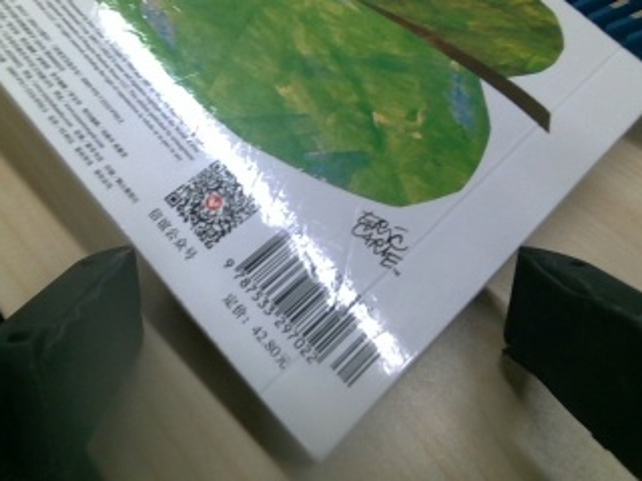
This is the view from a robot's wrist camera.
1. I'd like the distance from the camera to the surface at (231, 179).
a: 2 in b: 4 in
b
2. Which is nearest the camera out of the surface at (560, 331) and the surface at (7, 279)?
a: the surface at (7, 279) b: the surface at (560, 331)
b
3. So how far away from us is the surface at (330, 321) in this picture?
a: 3 in b: 2 in
a
4. distance from camera to the surface at (512, 317)?
a: 7 in b: 4 in c: 14 in d: 28 in
b
5. What's the camera's distance to the surface at (269, 147)?
a: 2 in b: 3 in c: 4 in d: 6 in
c
6. Estimate the distance from the camera to the surface at (127, 389).
a: 4 in b: 14 in c: 7 in
a
